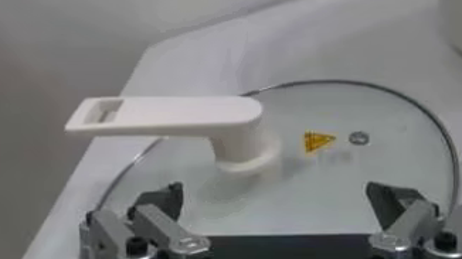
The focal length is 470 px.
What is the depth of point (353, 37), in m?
0.55
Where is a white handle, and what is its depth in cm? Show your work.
Pixel: (221, 118)
Endpoints: (88, 135), (274, 135)
Span in the image = 274 − 88 = 186 px
True span ≈ 13.5 cm
Depth = focal length × true span ÷ span in the image = 470 × 13.5 ÷ 186 = 34.1 cm
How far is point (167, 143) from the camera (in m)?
0.47
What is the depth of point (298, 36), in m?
0.61
